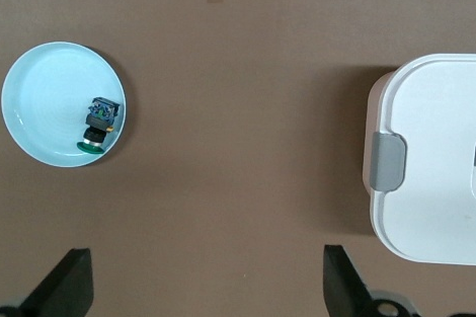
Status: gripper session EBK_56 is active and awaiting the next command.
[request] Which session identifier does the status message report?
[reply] The status message reports session EBK_56.
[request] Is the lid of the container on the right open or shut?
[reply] The lid of the container is shut.
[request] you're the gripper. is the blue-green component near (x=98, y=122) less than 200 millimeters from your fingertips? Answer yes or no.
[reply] No
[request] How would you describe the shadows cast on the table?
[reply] Soft and diffuse
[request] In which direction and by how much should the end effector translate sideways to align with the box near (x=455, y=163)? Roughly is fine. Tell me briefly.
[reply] Around 251 millimeters to the right.
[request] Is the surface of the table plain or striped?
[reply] Plain
